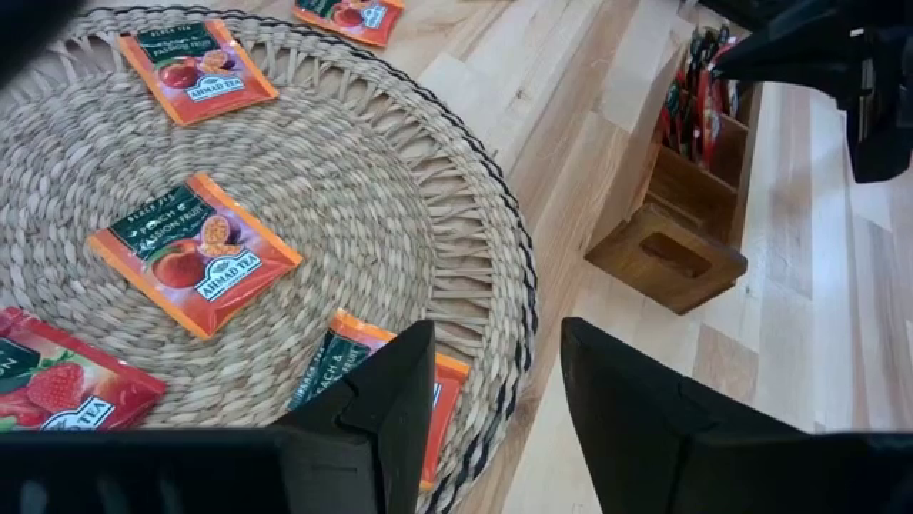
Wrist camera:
Q1. If the gripper shifted slightly left, as seen from its camera, would its distance to the orange tea sachet near (189, 247) become larger or smaller?
A1. smaller

Q2. Suppose the picture is rotated 270 degrees clockwise. Is the orange tea sachet near (189, 247) then in the bottom or top half?
A2. bottom

Q3. For the red strawberry sachet near (72, 390) to be kept by the crop, which half of the frame should be trimmed off, left or right?
A3. right

